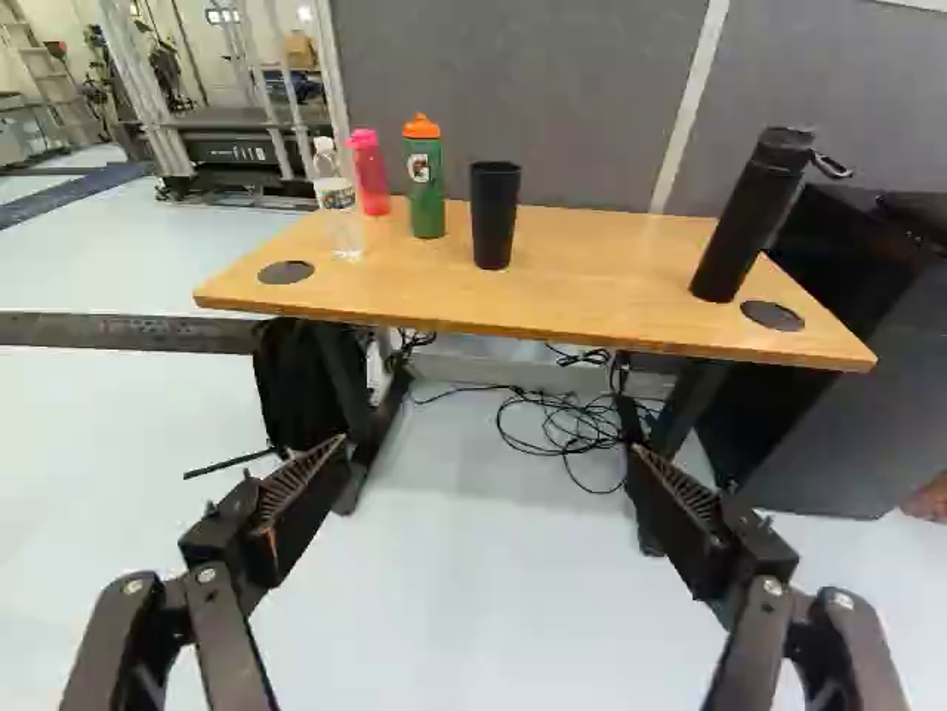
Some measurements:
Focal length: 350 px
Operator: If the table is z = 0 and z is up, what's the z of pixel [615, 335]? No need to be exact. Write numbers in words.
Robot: zero inches
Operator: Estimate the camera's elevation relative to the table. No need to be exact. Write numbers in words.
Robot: twelve inches
